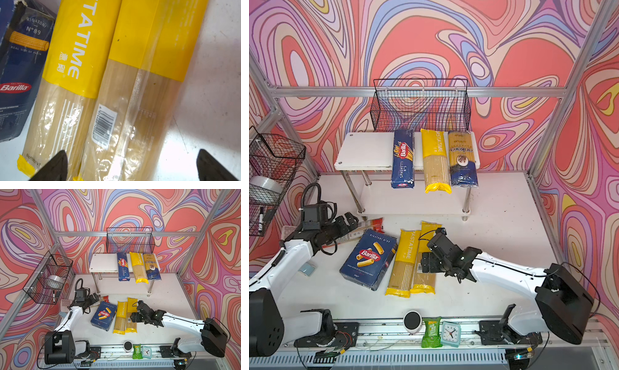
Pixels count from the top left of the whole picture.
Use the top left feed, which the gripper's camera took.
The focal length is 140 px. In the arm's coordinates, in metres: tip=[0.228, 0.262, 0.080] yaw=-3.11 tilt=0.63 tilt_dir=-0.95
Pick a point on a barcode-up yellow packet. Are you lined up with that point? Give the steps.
Barcode-up yellow packet: at (159, 25)
Going straight down, the gripper lands at: (145, 135)
Gap right in the image ≈ 0.015 m
Gap up in the image ≈ 0.095 m
Image right, in the arm's axes = (cos(yaw), sin(yaw)) = (cos(-3.11), sin(-3.11)) = (-1.000, -0.032)
Image up, in the arm's axes = (-sin(yaw), cos(yaw)) = (0.032, -1.000)
Move = gap right × image right + gap up × image up = 0.015 × (-1.000, -0.032) + 0.095 × (0.032, -1.000) = (-0.012, -0.095) m
New position = tip + move = (0.228, 0.262) + (-0.012, -0.095) = (0.216, 0.167) m
Length of the move = √((-0.012)² + (-0.095)²) = 0.096 m
Lined up (within 0.02 m)? 0.096 ≥ 0.02, so no
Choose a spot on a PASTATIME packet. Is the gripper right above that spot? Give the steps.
PASTATIME packet: at (77, 36)
Going straight down, the gripper lands at: (145, 135)
Gap right in the image ≈ -0.077 m
Gap up in the image ≈ 0.095 m
Image right, in the arm's axes = (cos(yaw), sin(yaw)) = (cos(-3.11), sin(-3.11)) = (-1.000, -0.032)
Image up, in the arm's axes = (-sin(yaw), cos(yaw)) = (0.032, -1.000)
Move = gap right × image right + gap up × image up = -0.077 × (-1.000, -0.032) + 0.095 × (0.032, -1.000) = (0.080, -0.093) m
New position = tip + move = (0.228, 0.262) + (0.080, -0.093) = (0.308, 0.169) m
Length of the move = √(0.080² + (-0.093)²) = 0.123 m
Lined up (within 0.02 m)? 0.123 ≥ 0.02, so no
